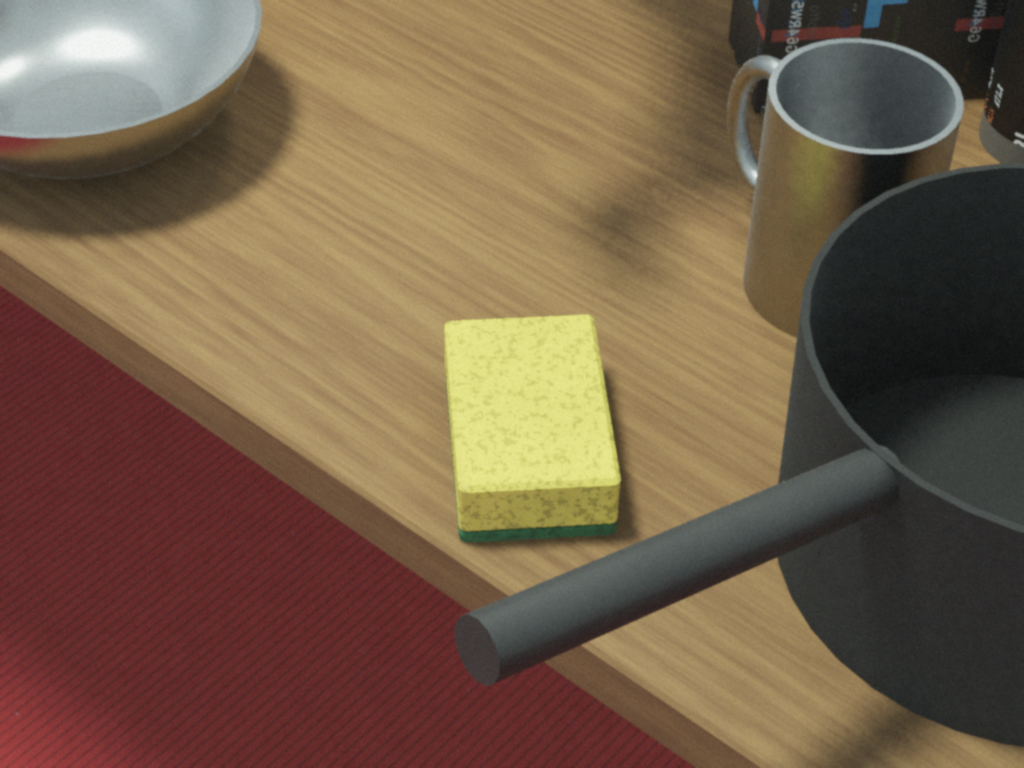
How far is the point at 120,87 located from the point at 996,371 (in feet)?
1.488

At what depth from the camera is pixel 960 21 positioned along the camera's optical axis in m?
0.937

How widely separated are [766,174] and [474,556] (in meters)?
0.208

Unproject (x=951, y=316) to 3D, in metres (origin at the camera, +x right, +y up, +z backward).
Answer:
(0.184, 0.028, -0.800)

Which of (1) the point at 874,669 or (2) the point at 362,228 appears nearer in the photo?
(1) the point at 874,669

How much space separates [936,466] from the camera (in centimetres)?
78.7

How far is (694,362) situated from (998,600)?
0.739 ft

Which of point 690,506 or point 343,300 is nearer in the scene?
point 690,506

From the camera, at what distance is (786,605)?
739 mm

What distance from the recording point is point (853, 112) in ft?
2.783

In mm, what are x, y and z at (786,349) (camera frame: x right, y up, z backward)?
(121, 15, -841)

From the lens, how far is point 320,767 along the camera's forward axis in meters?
1.427

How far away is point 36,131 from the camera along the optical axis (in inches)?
36.88

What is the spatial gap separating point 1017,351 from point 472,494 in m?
0.250

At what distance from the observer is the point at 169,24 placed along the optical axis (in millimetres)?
975

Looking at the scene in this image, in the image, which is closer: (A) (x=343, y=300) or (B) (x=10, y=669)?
(A) (x=343, y=300)

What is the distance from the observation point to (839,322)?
76.1 centimetres
